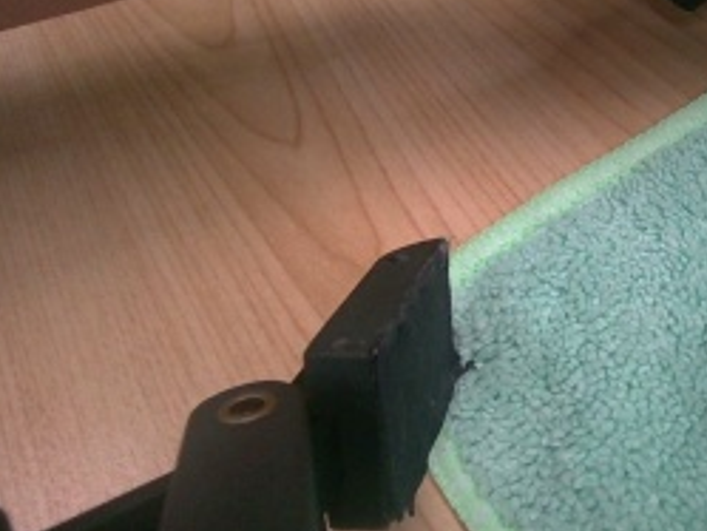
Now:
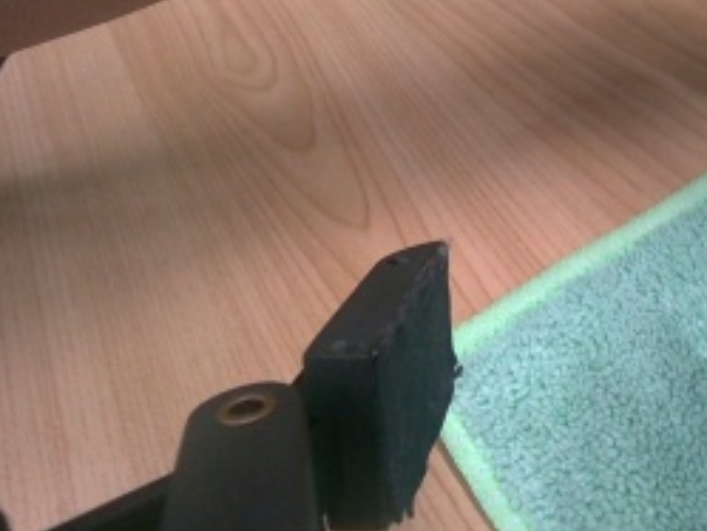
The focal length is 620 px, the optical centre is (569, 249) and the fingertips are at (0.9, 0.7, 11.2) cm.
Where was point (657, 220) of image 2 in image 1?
[658, 142]
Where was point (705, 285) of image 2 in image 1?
out of view
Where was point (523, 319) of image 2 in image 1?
[494, 265]
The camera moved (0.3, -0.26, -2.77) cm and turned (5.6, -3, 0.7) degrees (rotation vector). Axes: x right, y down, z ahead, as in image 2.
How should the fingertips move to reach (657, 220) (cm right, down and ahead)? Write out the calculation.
In image 1: (658, 142)
Lens distortion: small
Corrected for the turn = (658, 142) rotated by (-5.6, 3, -0.7) degrees = (689, 202)
Shift in x = 689 − 657 = 32 px
Pixels from centre = 689 − 569 = 120 px
Depth = (focal length × move right − pixels from centre × move ahead) ÷ shift = (620 × 0.3 − 120 × (-2.77)) ÷ 32 = (186 − (-332.4)) ÷ 32 = 518.4 ÷ 32 = 16.2 cm
Right of the camera = (x − centre x) × depth ÷ focal length = (657 − 569) × 16.2 ÷ 620 = 2.3 cm
Down from the camera = (y − centre y) × depth ÷ focal length = (220 − 249) × 16.2 ÷ 620 = -0.8 cm
Offset = (right, down, depth) − fingertips = (2.3, -0.8, 16.2) − (0.9, 0.7, 11.2) = (1.4, -1.5, 5.0) cm
If I closed now, would that point be between the fingertips? no
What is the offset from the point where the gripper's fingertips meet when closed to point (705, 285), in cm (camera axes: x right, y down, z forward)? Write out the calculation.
In image 1: out of view, so can't triangulate
Estimated depth ≈ 14.8 cm
Right of the camera = (x − centre x) × depth ÷ focal length = (705 − 569) × 14.8 ÷ 620 = 3.2 cm
Down from the camera = (y − centre y) × depth ÷ focal length = (285 − 249) × 14.8 ÷ 620 = 0.9 cm
Offset = (right, down, depth) − fingertips = (3.2, 0.9, 14.8) − (0.9, 0.7, 11.2) = (2.3, 0.2, 3.6) cm
If I closed now, would that point be between the fingertips? no
